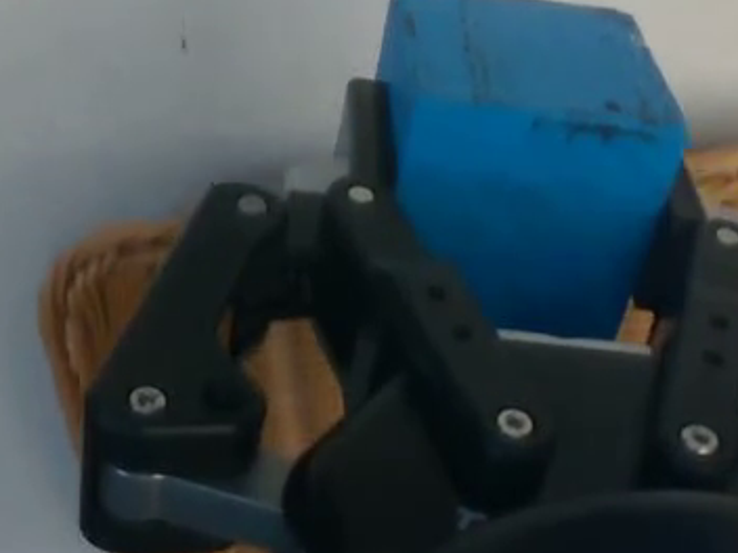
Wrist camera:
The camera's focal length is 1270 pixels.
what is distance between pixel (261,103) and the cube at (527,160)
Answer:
~0.248 m
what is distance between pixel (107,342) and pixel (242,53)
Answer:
~0.106 m
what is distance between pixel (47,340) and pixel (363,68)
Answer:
~0.137 m
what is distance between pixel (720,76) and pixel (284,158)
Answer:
~0.150 m
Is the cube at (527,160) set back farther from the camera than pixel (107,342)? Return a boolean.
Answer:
false
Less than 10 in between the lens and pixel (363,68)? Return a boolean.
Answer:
false
